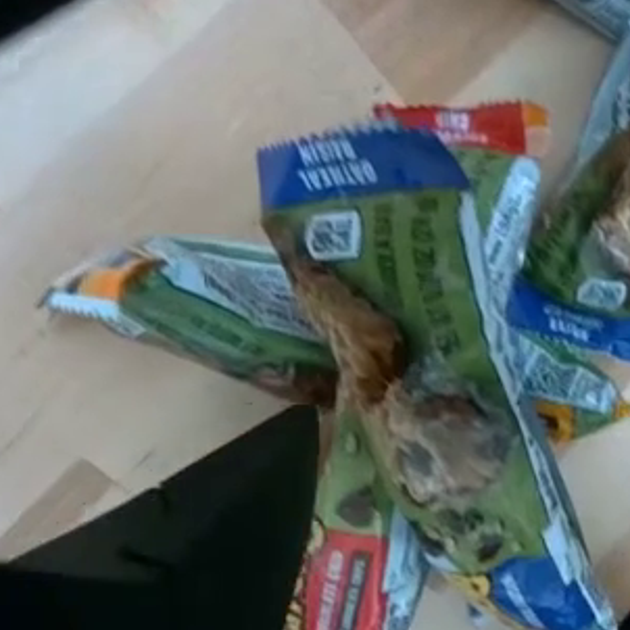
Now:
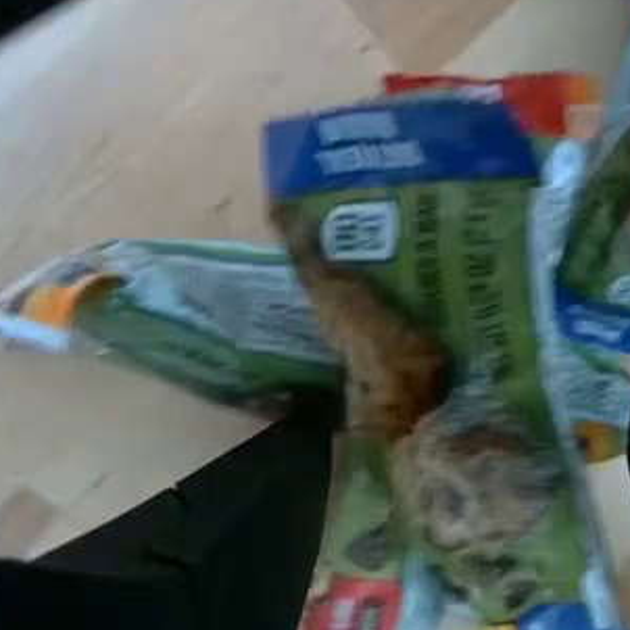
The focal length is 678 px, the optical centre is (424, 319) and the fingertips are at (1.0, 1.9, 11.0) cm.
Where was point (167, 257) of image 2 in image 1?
[196, 253]
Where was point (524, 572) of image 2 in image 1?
[490, 526]
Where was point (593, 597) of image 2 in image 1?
[558, 552]
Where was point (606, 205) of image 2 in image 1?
[574, 217]
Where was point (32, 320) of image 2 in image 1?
[87, 295]
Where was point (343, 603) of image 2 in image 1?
[335, 556]
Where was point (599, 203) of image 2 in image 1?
[569, 215]
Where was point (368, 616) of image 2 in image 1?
[357, 567]
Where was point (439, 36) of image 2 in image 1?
[438, 78]
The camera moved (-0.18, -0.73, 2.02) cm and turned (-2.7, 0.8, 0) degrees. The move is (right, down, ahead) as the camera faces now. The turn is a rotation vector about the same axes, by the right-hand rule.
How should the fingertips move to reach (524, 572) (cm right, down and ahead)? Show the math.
Match in image 1: (490, 526)
Lens distortion: small
With the camera's turn undone = (490, 526) rotated by (2.7, -0.8, 0) degrees = (480, 491)
Parallax in y = 491 - 572 = -81 px
Pixels from centre = 491 - 319 = 172 px
Depth = (focal length * move down - pixels from centre * move ahead) / parallax = (678 * (-0.73) - 172 * 2.02) / (-81) = (-494.94 - 347.44) / (-81) = -842.38 / (-81) = 10.4 cm
Right of the camera = (x - centre x) * depth / focal length = (524 - 424) * 10.4 / 678 = 1.5 cm
Down from the camera = (y - centre y) * depth / focal length = (572 - 319) * 10.4 / 678 = 3.9 cm
From the fingertips = (right, down, depth) - fingertips = (1.5, 3.9, 10.4) - (1.0, 1.9, 11.0) = (0.5, 2.0, -0.6) cm
Is that point where the fingertips would close? maybe
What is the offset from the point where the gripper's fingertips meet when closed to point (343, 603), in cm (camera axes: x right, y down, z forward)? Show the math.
Match in image 1: (335, 556)
Lens distortion: small
With the camera's turn undone = (335, 556) rotated by (2.7, -0.8, 0) degrees = (327, 521)
Parallax in y = 521 - 603 = -82 px
Pixels from centre = 521 - 319 = 202 px
Depth = (focal length * move down - pixels from centre * move ahead) / parallax = (678 * (-0.73) - 202 * 2.02) / (-82) = (-494.94 - 408.04) / (-82) = -902.98 / (-82) = 11.0 cm
Right of the camera = (x - centre x) * depth / focal length = (343 - 424) * 11.0 / 678 = -1.3 cm
Down from the camera = (y - centre y) * depth / focal length = (603 - 319) * 11.0 / 678 = 4.6 cm
From the fingertips = (right, down, depth) - fingertips = (-1.3, 4.6, 11.0) - (1.0, 1.9, 11.0) = (-2.3, 2.7, 0.0) cm
Is that point where the fingertips would close? no
